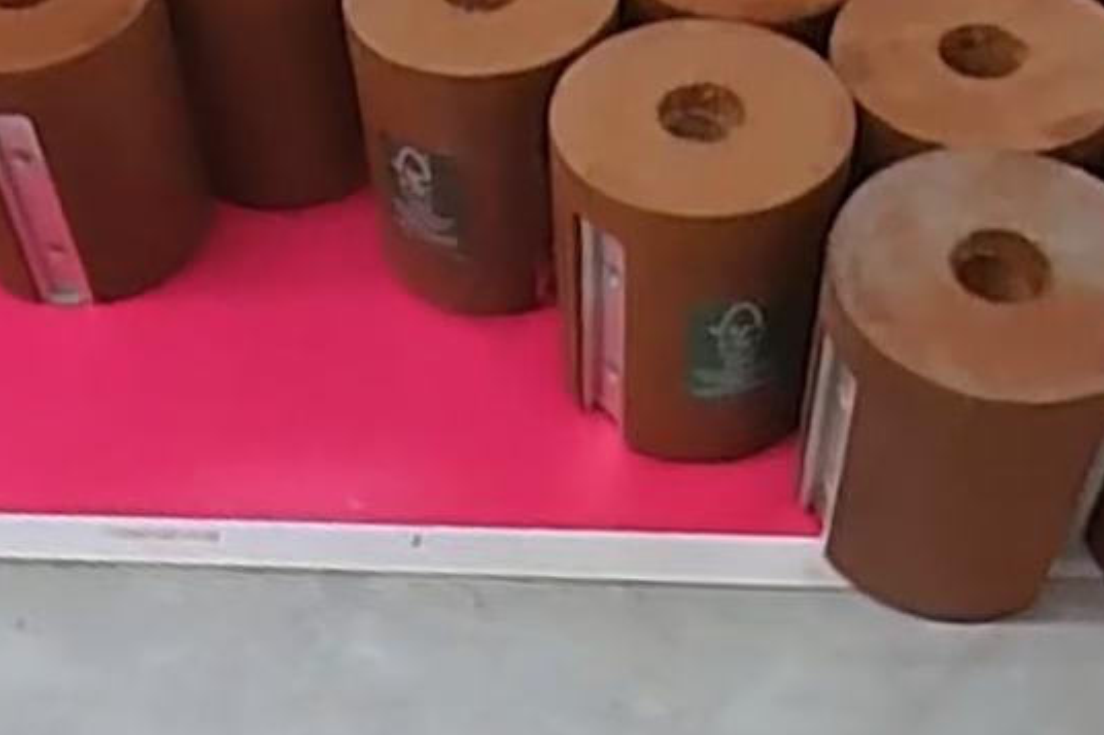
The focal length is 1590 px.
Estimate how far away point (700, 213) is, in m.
0.413
